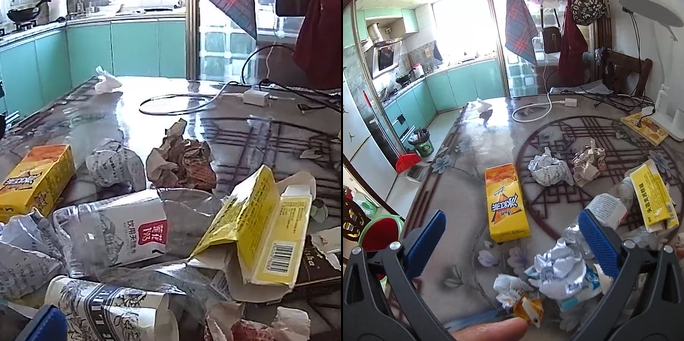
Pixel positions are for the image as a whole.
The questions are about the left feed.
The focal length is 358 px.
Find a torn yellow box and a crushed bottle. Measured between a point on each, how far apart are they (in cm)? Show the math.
Torn yellow box: pixel (263, 231), depth ≈ 26.1 cm
Crushed bottle: pixel (125, 231), depth ≈ 26.8 cm
Difference in the image plane ≈ 10.4 cm
Depth difference = 26.8 - 26.1 = 0.7 cm
Total distance = √(difference in the image plane² + depth difference²) = √(10.4² + 0.7²) = 10.4 cm
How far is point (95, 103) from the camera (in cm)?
66.4
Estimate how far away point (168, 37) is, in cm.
253.8
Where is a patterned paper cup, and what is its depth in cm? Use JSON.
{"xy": [118, 330], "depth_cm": 20.1}
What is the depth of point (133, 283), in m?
0.240
